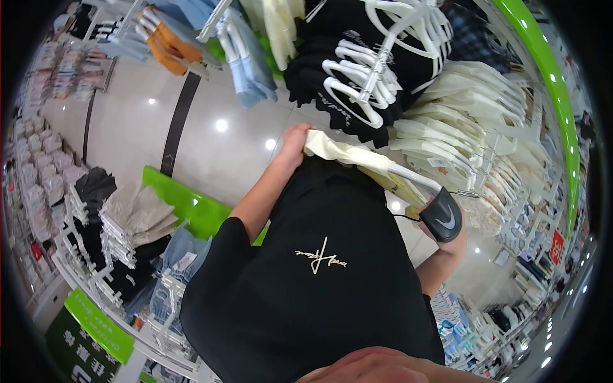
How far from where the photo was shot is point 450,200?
259mm

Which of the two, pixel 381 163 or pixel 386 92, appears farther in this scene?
pixel 386 92

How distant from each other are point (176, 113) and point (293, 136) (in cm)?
147.2

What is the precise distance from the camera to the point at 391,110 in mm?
506

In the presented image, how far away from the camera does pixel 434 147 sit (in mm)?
523

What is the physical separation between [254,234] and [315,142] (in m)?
0.277

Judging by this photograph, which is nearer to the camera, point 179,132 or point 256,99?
point 256,99

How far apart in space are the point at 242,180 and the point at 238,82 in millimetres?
1187

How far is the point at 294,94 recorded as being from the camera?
2.233 feet

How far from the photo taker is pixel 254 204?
446 mm

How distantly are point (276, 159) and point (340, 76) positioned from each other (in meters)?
0.311

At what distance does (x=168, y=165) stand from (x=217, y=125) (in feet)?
1.963

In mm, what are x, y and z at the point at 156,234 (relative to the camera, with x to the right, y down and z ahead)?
(-728, 215, 757)

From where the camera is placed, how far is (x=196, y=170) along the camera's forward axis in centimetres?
151.6

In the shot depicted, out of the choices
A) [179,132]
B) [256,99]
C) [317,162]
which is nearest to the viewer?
[317,162]

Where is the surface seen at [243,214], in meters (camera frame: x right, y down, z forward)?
(-0.139, 0.053, 0.442)

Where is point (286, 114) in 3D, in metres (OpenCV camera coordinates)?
(-0.120, -0.576, 1.386)

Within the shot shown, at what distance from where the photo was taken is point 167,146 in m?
1.432

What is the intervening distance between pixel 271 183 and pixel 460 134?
62.9 cm

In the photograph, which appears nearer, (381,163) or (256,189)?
(381,163)

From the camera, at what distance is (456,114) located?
18.83 inches

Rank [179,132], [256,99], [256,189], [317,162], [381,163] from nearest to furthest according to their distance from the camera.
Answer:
[381,163], [256,189], [317,162], [256,99], [179,132]

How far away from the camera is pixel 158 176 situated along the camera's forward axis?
146.7 cm
